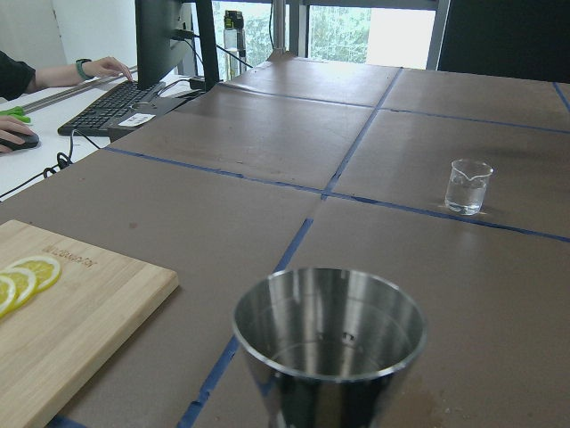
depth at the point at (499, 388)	32.9 centimetres.
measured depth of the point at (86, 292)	39.0 centimetres.
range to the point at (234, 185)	60.3 centimetres.
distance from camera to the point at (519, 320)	38.9 centimetres.
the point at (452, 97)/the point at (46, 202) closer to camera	The point at (46, 202).
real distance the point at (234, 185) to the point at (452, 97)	63.9 centimetres.
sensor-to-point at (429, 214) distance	54.4 centimetres.
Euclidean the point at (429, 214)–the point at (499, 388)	25.7 centimetres.
